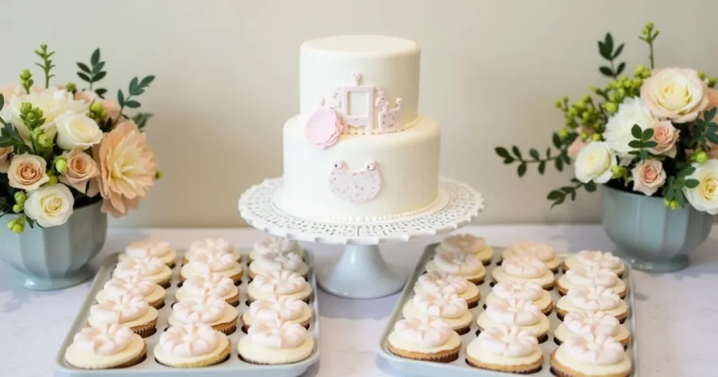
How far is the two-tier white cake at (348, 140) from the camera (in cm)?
112.7
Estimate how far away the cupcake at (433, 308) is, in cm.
107.7
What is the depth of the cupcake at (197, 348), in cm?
96.4
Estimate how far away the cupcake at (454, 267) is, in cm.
123.6
